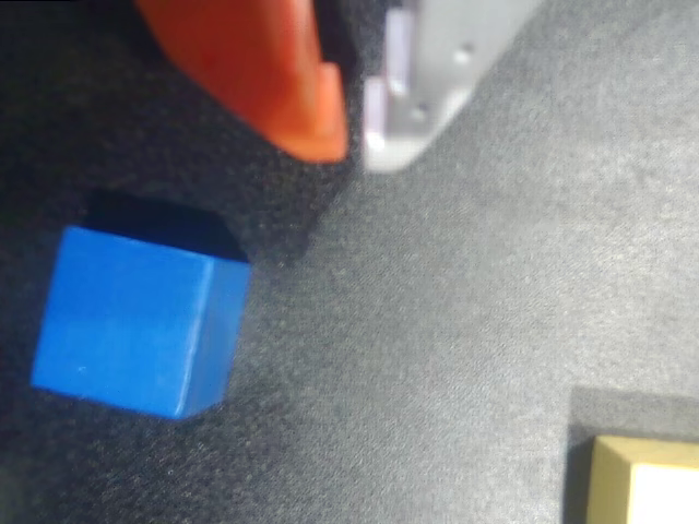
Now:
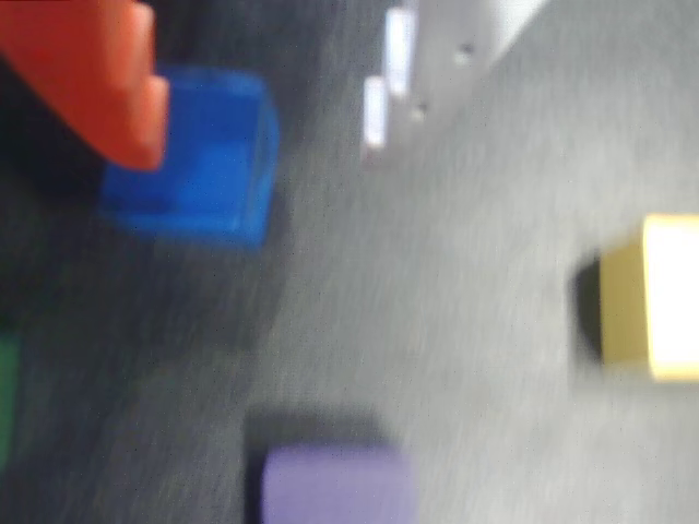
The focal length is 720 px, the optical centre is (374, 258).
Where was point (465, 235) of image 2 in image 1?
[422, 386]
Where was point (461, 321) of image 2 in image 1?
[410, 462]
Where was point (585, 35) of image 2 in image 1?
[559, 202]
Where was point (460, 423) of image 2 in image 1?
out of view
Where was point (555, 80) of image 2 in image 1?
[523, 245]
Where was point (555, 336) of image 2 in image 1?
[491, 479]
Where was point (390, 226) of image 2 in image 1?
[356, 374]
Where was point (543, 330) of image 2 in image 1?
[481, 473]
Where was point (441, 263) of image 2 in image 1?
[398, 410]
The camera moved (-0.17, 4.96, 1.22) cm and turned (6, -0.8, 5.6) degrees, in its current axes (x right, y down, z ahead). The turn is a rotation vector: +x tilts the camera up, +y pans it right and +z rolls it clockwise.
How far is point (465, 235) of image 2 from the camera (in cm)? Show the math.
Match in image 1: (422, 386)
Lens distortion: small
Corrected for the turn = (422, 386) rotated by (-6, 0.8, -5.6) degrees = (450, 460)
Shift in y = 460 - 235 = 225 px
Pixels from centre = 460 - 258 = 202 px
Depth = (focal length * move down - pixels from centre * move ahead) / shift = (720 * 4.96 - 202 * 1.22) / 225 = (3571.2 - 246.44) / 225 = 3324.76 / 225 = 14.8 cm
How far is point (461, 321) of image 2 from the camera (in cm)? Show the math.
Match in image 1: (410, 462)
Lens distortion: small
Corrected for the turn = (410, 462) rotated by (-6, 0.8, -5.6) degrees = (446, 541)
Shift in y = 541 - 321 = 220 px
Pixels from centre = 541 - 258 = 283 px
Depth = (focal length * move down - pixels from centre * move ahead) / shift = (720 * 4.96 - 283 * 1.22) / 220 = (3571.2 - 345.26) / 220 = 3225.94 / 220 = 14.7 cm
